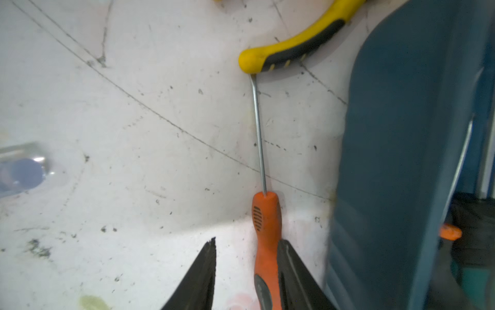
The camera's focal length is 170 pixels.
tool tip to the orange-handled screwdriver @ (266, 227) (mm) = 21
